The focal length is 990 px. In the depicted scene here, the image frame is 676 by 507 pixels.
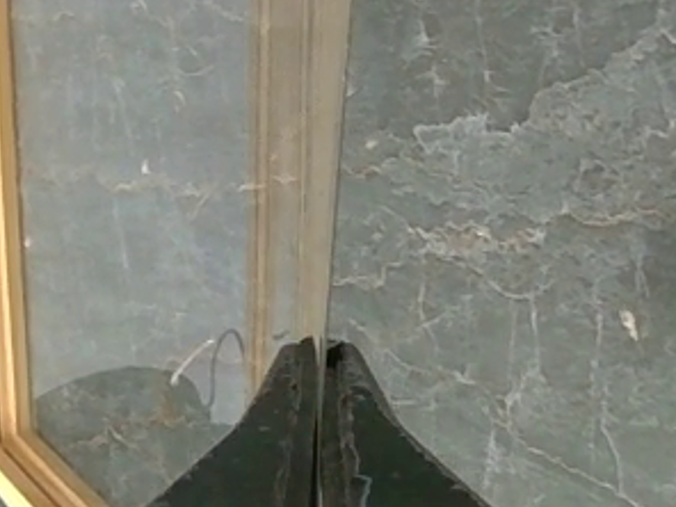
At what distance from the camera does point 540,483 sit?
195 millimetres

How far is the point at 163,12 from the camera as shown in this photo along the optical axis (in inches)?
10.74

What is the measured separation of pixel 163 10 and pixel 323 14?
0.063m

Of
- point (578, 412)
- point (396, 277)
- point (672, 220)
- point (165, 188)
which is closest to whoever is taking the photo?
point (672, 220)

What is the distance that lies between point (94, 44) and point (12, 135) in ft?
0.262

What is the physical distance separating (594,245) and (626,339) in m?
0.017

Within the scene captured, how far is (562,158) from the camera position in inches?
6.98

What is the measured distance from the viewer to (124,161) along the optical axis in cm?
30.5

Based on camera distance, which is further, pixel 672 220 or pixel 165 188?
pixel 165 188

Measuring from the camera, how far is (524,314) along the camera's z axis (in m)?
0.191

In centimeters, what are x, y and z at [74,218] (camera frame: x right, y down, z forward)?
(-9.2, -1.2, 34.3)

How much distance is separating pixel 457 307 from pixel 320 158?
5.6 cm

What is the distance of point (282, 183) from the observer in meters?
0.252

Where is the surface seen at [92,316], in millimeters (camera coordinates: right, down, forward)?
(-86, 22, 346)

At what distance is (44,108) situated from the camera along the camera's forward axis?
344mm

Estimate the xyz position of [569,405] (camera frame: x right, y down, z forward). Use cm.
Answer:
(4.4, 2.8, 18.6)

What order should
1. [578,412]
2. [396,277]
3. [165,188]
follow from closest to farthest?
[578,412] → [396,277] → [165,188]

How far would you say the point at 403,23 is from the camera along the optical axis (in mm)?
203

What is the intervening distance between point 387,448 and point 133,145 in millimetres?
218

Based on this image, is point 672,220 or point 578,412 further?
point 578,412

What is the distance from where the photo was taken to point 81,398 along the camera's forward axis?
36.6 cm

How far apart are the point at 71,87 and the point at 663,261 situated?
0.724 ft

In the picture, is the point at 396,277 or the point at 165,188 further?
the point at 165,188
